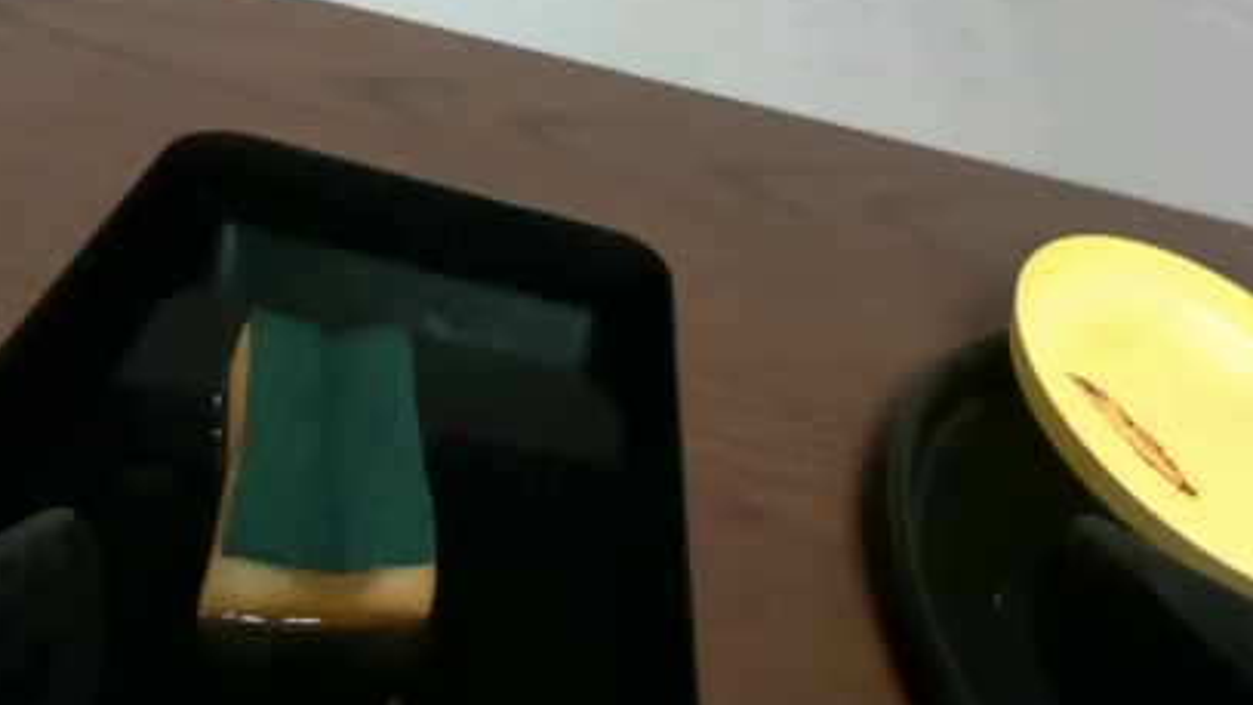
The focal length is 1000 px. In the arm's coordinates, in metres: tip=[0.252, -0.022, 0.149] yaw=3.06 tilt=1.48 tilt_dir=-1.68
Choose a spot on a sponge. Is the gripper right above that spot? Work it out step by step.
Sponge: at (324, 549)
Going straight down, the gripper lands: below the picture
Gap right in the picture ≈ -0.025 m
Gap up in the picture ≈ 0.100 m
Picture right, in the arm's axes = (cos(yaw), sin(yaw)) = (cos(3.06), sin(3.06)) = (-0.997, 0.082)
Picture up, in the arm's axes = (-sin(yaw), cos(yaw)) = (-0.082, -0.997)
Move = gap right × picture right + gap up × picture up = -0.025 × (-0.997, 0.082) + 0.100 × (-0.082, -0.997) = (0.017, -0.102) m
New position = tip + move = (0.252, -0.022) + (0.017, -0.102) = (0.269, -0.124) m
Distance to move = √(0.017² + (-0.102)²) = 0.103 m
Lined up (within 0.02 m)? 0.103 ≥ 0.02, so no
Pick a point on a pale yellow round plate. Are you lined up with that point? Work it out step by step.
Pale yellow round plate: at (1220, 429)
Going straight down, the gripper lands: below the picture
Gap right in the picture ≈ 0.325 m
Gap up in the picture ≈ 0.250 m
Picture right, in the arm's axes = (cos(yaw), sin(yaw)) = (cos(3.06), sin(3.06)) = (-0.997, 0.082)
Picture up, in the arm's axes = (-sin(yaw), cos(yaw)) = (-0.082, -0.997)
Move = gap right × picture right + gap up × picture up = 0.325 × (-0.997, 0.082) + 0.250 × (-0.082, -0.997) = (-0.345, -0.223) m
New position = tip + move = (0.252, -0.022) + (-0.345, -0.223) = (-0.093, -0.245) m
Distance to move = √((-0.345)² + (-0.223)²) = 0.411 m
Lined up (within 0.02 m)? 0.411 ≥ 0.02, so no
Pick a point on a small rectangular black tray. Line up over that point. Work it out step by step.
Small rectangular black tray: at (549, 675)
Going straight down, the gripper lands: below the picture
Gap right in the picture ≈ 0.039 m
Gap up in the picture ≈ 0.096 m
Picture right, in the arm's axes = (cos(yaw), sin(yaw)) = (cos(3.06), sin(3.06)) = (-0.997, 0.082)
Picture up, in the arm's axes = (-sin(yaw), cos(yaw)) = (-0.082, -0.997)
Move = gap right × picture right + gap up × picture up = 0.039 × (-0.997, 0.082) + 0.096 × (-0.082, -0.997) = (-0.047, -0.093) m
New position = tip + move = (0.252, -0.022) + (-0.047, -0.093) = (0.205, -0.115) m
Distance to move = √((-0.047)² + (-0.093)²) = 0.104 m
Lined up to begin with (within 0.02 m)? 0.104 ≥ 0.02, so no
